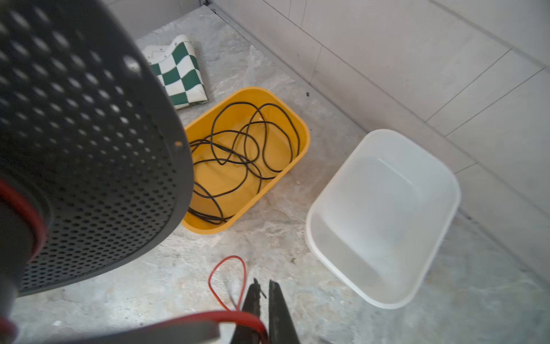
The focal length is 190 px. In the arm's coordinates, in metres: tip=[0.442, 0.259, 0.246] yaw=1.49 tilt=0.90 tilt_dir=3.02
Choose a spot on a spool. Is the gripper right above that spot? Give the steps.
Spool: pixel (89, 134)
Where the gripper would land: (255, 285)
Offset right in the picture: about -0.059 m
Offset up in the picture: about 0.047 m
Picture right, in the arm's axes = (cos(yaw), sin(yaw)) = (cos(1.49), sin(1.49)) = (0.081, 0.997)
Picture up, in the arm's axes = (-sin(yaw), cos(yaw)) = (-0.997, 0.081)
Move = offset right * picture right + offset up * picture up = -0.059 * (0.081, 0.997) + 0.047 * (-0.997, 0.081) = (-0.052, -0.055) m
Target = tip + move = (0.442, 0.259) + (-0.052, -0.055) = (0.390, 0.204) m
Length of the move = sqrt((-0.052)^2 + (-0.055)^2) = 0.076 m
Lined up (within 0.02 m)? 0.076 >= 0.02, so no
